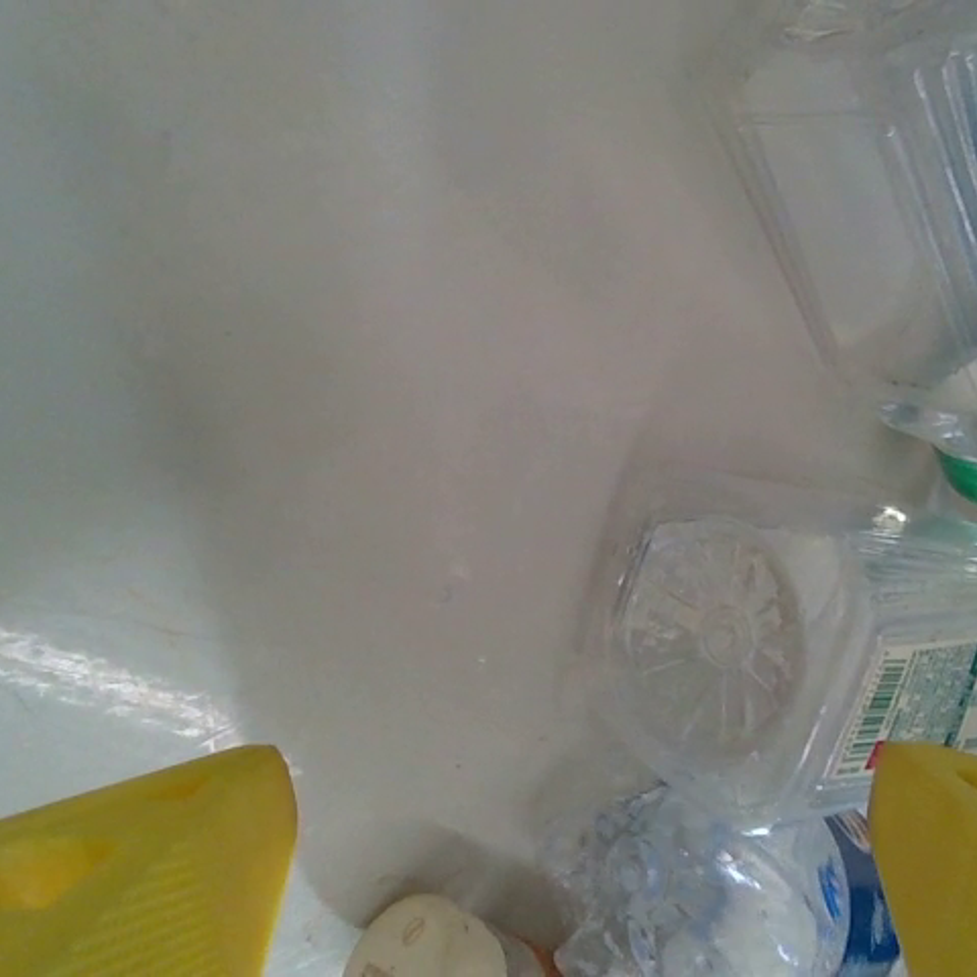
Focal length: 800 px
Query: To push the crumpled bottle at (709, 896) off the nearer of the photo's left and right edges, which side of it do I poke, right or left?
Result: left
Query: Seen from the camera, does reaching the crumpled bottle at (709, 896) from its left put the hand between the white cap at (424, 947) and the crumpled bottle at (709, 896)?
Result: yes
